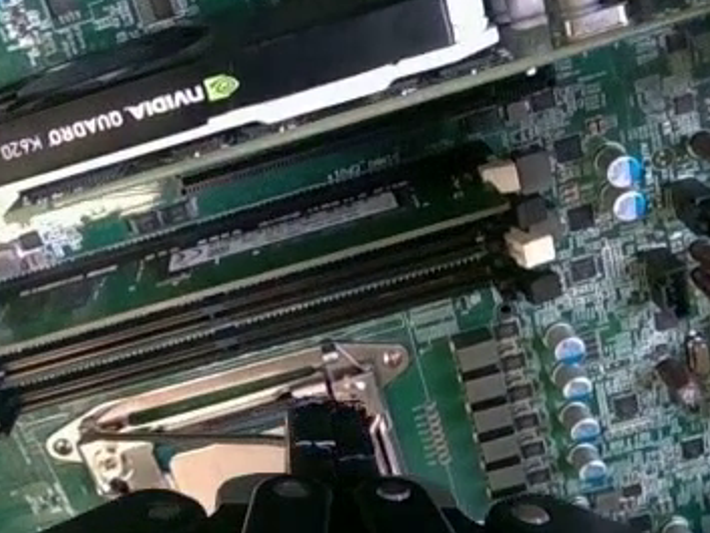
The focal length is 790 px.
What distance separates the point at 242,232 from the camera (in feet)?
0.614

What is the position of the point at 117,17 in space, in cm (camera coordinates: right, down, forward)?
(-5.4, -5.7, 17.1)

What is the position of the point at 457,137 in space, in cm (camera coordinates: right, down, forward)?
(2.5, -3.2, 19.5)

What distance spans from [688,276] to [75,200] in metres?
0.166

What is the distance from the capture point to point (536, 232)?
0.191 m

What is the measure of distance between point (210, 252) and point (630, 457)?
0.141m

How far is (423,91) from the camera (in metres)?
0.114

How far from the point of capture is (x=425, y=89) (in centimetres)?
11.4

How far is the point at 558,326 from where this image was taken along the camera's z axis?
21.9cm

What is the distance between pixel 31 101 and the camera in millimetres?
118

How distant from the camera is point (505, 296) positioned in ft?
0.651

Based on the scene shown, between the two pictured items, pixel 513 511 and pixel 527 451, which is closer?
pixel 513 511

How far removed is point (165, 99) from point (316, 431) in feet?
0.213

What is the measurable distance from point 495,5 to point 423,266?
82 millimetres

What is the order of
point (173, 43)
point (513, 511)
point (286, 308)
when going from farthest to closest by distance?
1. point (286, 308)
2. point (173, 43)
3. point (513, 511)

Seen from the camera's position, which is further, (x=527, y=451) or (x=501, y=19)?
(x=527, y=451)

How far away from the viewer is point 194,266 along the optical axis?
0.177 meters

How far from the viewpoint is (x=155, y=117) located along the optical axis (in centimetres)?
11.2

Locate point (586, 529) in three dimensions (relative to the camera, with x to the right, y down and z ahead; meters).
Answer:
(0.028, 0.032, 0.103)

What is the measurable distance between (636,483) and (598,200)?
0.093 metres

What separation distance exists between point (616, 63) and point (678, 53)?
15mm

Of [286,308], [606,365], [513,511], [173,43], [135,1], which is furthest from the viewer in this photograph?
[606,365]

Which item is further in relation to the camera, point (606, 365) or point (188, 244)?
point (606, 365)
